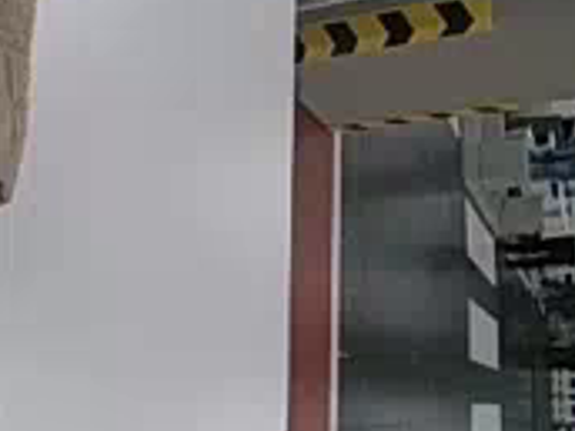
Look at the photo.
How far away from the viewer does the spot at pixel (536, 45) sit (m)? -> 2.542 m.
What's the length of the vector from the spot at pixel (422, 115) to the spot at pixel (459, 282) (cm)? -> 355.6 cm.
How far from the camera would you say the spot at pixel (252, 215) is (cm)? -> 58.5 cm.
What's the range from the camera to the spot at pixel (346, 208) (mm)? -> 3556 mm.
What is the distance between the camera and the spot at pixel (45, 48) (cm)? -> 37.5 cm.
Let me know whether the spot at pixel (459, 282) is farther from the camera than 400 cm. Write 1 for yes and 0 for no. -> 1
